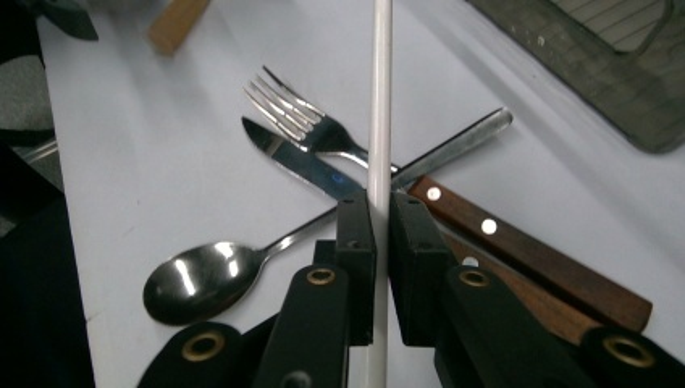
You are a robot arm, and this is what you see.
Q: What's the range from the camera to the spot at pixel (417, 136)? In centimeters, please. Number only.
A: 17.9
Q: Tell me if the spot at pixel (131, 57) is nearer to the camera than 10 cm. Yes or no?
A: no
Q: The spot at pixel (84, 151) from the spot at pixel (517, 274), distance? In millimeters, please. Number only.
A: 247
